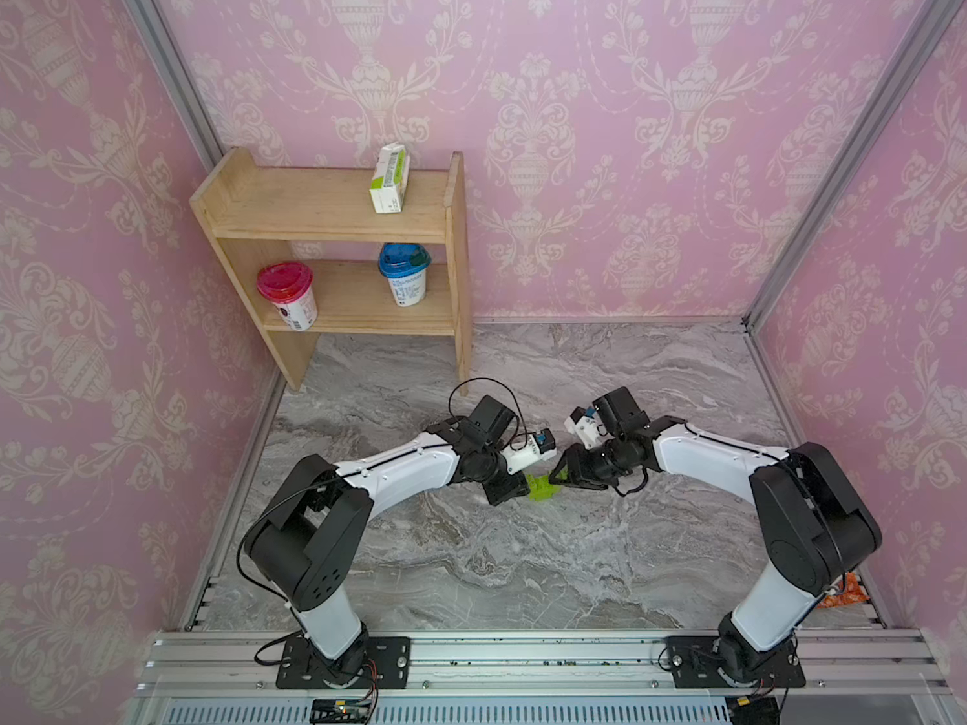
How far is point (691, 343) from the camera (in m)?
1.184
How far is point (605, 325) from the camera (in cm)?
122.2
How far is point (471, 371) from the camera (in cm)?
112.6
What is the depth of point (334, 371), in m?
1.131
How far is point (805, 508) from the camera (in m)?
0.480
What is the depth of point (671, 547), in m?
0.870
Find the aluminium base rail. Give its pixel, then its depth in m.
(524, 685), 0.746 m
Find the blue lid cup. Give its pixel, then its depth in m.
(406, 273), 0.881 m
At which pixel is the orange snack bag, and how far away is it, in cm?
(849, 596), 80.1 cm
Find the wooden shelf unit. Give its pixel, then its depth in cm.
(304, 271), 86.7 cm
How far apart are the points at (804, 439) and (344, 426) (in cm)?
101.6
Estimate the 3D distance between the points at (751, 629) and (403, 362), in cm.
84.3
